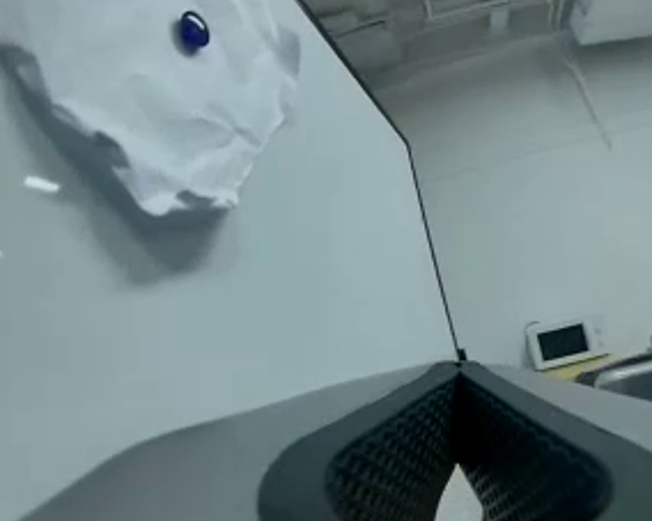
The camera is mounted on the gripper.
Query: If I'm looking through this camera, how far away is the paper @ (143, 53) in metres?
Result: about 0.2 m
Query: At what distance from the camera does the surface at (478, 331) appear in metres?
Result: about 2.1 m
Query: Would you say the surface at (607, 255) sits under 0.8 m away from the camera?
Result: no
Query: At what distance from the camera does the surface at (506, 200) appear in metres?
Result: about 2.1 m
